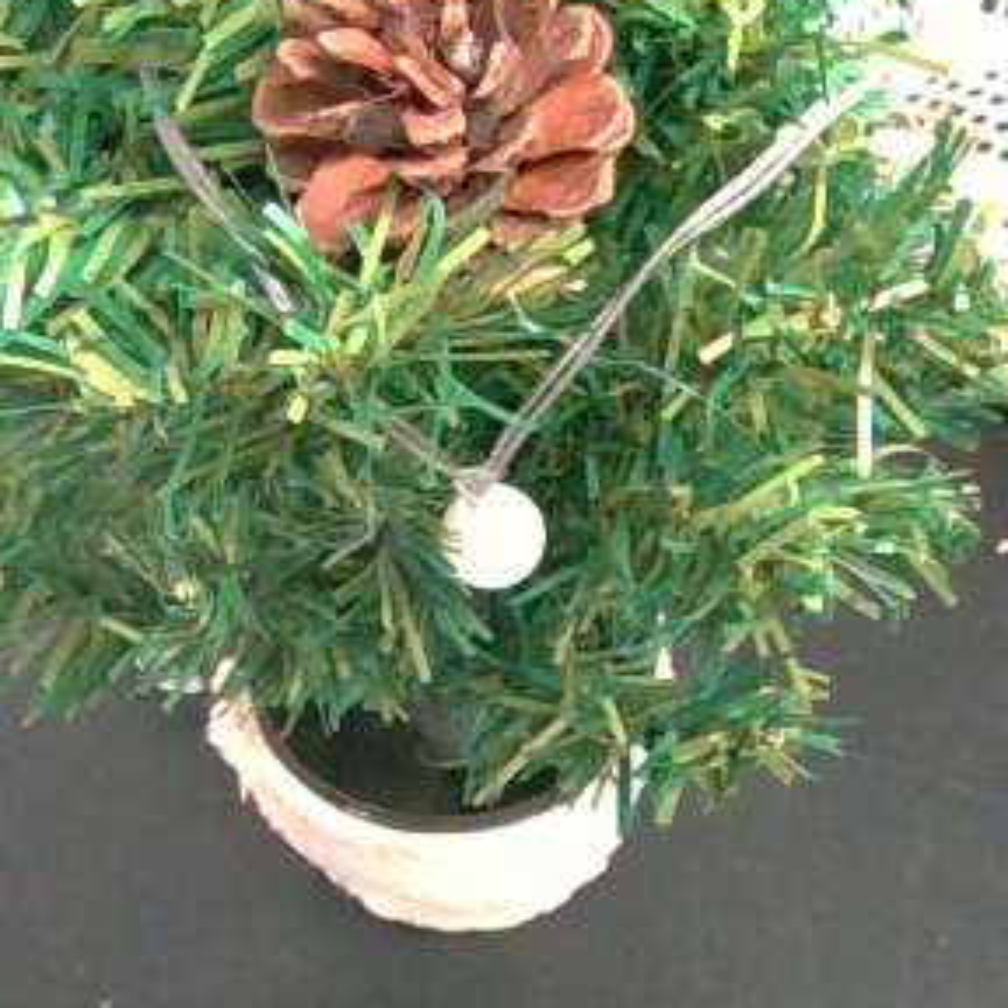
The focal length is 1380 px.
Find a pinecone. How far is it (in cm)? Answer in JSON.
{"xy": [435, 71], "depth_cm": 15.0}
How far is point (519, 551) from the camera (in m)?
0.200
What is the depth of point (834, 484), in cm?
18.1
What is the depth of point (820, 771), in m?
0.381
